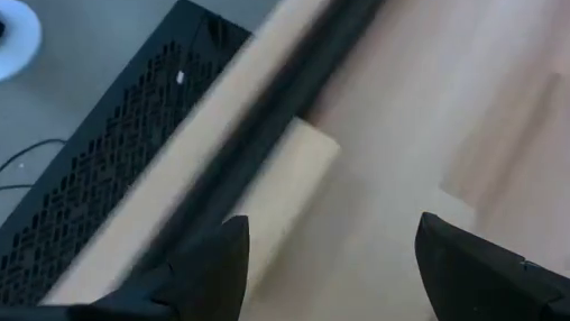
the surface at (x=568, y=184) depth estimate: 0.168 m
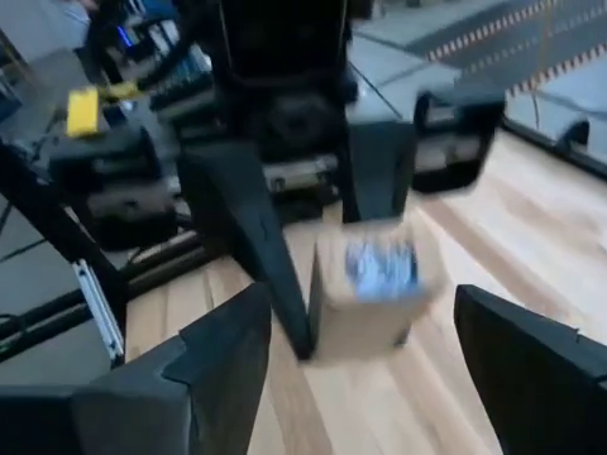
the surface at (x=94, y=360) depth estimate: 0.625 m
